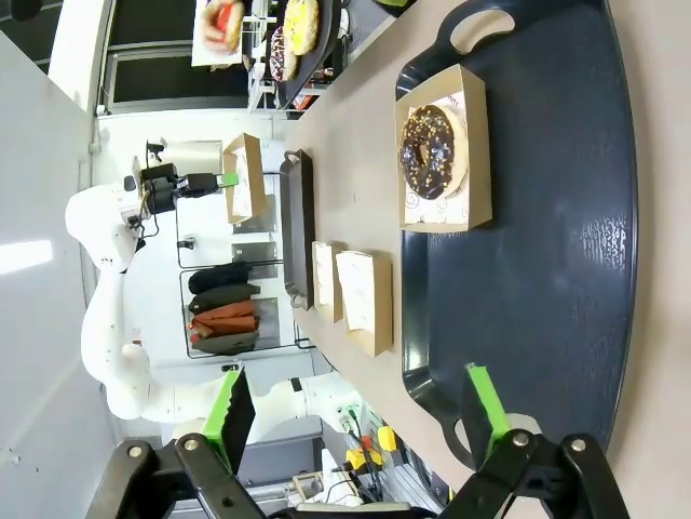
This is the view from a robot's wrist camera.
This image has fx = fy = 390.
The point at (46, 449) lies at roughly 209.5 centimeters from the camera.
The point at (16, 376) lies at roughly 192.6 centimeters from the camera.
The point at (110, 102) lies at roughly 392.4 centimeters from the camera.
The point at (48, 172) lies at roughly 271.4 centimeters from the camera.
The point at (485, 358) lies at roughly 35.0 centimeters from the camera.
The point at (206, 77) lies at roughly 429.2 centimeters from the camera.
